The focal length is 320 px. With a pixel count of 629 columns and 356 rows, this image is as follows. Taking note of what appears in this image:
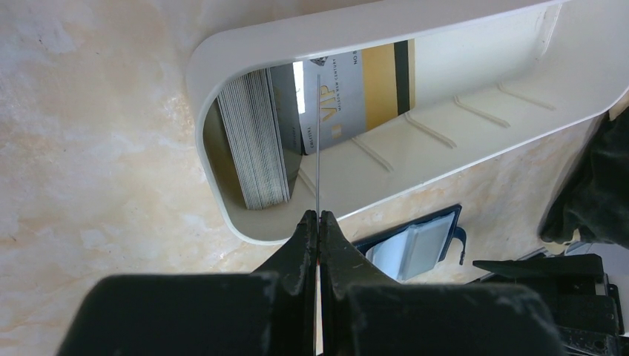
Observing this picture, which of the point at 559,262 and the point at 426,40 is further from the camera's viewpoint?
the point at 559,262

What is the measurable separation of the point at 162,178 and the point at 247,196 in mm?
68

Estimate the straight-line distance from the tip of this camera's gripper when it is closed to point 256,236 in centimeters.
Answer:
5.4

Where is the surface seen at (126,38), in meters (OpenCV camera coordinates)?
(-0.102, -0.074, 0.168)

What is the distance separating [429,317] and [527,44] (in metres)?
0.349

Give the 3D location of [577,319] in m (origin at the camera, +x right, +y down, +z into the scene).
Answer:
(0.276, 0.151, 0.339)

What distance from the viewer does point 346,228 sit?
332 mm

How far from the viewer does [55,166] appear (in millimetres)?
186

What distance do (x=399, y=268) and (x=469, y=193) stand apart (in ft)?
0.420

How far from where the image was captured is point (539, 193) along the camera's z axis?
487 millimetres

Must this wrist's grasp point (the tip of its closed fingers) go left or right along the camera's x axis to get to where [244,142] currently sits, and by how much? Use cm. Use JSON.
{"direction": "left", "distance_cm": 4.1}

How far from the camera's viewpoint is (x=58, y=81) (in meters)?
0.165

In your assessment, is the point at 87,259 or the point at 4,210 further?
the point at 87,259

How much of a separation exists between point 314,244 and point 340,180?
0.423 ft

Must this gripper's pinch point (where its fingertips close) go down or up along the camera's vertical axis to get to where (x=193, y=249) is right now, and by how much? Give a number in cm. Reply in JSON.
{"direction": "down", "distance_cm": 4.0}

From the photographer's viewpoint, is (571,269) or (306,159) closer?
(306,159)

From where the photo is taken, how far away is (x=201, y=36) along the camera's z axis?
0.597ft

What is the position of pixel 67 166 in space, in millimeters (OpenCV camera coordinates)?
(-151, -7, 188)

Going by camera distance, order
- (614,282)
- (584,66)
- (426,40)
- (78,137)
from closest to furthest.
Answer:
(78,137) < (426,40) < (584,66) < (614,282)

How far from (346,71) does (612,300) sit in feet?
1.189

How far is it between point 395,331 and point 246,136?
0.154 m

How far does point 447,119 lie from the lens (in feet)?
0.881

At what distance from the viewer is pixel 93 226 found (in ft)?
0.707

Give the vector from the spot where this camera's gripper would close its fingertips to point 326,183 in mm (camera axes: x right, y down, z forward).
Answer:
(5, -15, 79)

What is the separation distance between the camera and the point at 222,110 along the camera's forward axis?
0.158 metres

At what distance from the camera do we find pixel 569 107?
271mm

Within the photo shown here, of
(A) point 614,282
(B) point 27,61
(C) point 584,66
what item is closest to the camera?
(B) point 27,61
